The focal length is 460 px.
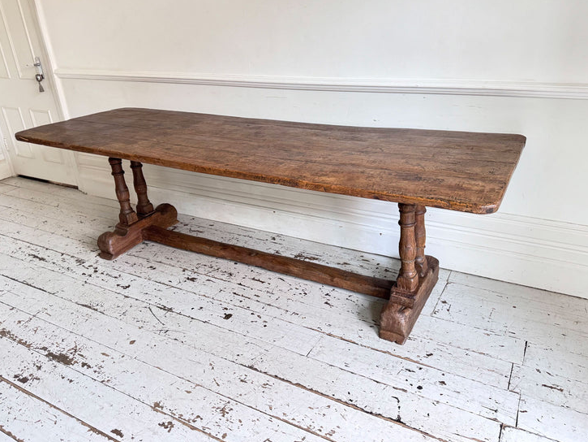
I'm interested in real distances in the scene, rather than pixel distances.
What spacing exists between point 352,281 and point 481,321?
59cm

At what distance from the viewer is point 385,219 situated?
8.16 ft

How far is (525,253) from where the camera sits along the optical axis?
218 cm

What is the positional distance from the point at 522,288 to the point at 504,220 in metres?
0.35

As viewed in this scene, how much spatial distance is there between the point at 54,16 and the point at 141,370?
104 inches

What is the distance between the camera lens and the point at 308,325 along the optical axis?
2.03m

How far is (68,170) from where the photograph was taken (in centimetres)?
370

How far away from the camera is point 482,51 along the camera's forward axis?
2.00 meters

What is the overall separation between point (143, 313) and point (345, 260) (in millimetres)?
1077

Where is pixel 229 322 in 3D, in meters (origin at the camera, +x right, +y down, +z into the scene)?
(-0.29, 0.46, 2.07)

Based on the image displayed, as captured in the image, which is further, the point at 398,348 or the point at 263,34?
the point at 263,34

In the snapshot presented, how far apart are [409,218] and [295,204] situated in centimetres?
102

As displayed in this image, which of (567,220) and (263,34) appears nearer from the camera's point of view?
(567,220)

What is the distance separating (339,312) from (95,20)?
8.14 ft

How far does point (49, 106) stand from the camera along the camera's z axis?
3525 millimetres

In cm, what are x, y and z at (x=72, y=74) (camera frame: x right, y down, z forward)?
(-156, -103, 325)

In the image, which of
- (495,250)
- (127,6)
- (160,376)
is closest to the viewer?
(160,376)

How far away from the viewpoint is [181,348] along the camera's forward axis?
1.93 meters

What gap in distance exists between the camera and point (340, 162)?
179cm

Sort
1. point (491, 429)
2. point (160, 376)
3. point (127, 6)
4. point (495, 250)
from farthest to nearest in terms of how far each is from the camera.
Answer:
point (127, 6)
point (495, 250)
point (160, 376)
point (491, 429)

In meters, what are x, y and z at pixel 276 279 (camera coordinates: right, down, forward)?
(-0.09, 0.31, 2.38)

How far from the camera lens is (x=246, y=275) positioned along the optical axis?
2427mm

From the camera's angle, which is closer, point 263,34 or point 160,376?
point 160,376
